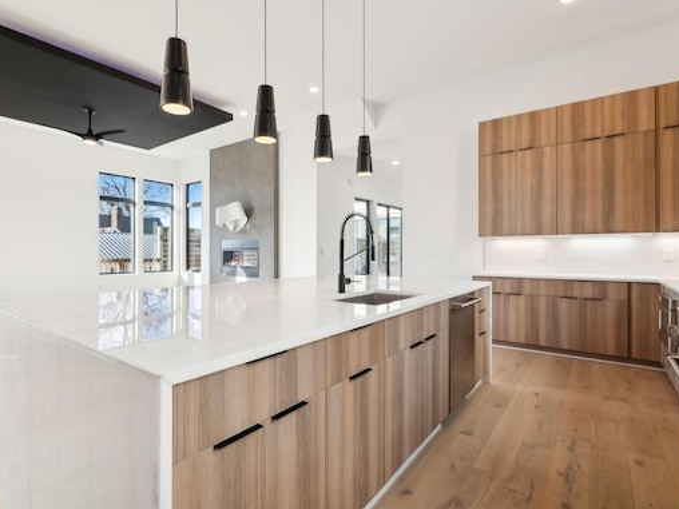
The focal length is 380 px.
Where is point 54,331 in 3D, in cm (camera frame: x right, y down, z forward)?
(-83, 22, 103)

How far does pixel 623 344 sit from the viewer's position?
359cm

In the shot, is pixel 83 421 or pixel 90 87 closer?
pixel 83 421

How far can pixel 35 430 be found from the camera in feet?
3.76

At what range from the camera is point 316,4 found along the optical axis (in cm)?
328

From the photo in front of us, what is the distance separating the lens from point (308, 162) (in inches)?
244

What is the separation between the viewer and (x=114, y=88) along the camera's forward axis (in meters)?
4.24

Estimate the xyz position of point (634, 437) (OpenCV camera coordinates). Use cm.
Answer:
(166, 104, 229)

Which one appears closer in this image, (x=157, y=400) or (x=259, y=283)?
(x=157, y=400)

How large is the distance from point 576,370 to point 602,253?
51.9 inches

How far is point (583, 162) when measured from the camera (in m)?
3.85

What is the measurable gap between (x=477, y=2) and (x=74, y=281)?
753 cm

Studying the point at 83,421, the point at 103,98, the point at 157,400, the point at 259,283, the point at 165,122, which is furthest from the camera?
the point at 165,122

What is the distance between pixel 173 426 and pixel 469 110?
492 cm

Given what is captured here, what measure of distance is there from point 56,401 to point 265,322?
64 centimetres

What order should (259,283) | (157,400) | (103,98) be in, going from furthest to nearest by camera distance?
(103,98), (259,283), (157,400)

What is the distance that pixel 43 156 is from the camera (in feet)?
20.9

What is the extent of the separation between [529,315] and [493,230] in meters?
0.96

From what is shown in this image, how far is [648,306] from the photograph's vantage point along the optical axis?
348 cm

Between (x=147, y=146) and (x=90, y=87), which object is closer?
(x=90, y=87)

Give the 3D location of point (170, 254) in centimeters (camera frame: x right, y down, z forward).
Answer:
(-398, 0, 863)

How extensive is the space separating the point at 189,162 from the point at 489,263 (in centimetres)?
685

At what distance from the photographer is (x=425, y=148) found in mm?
5072
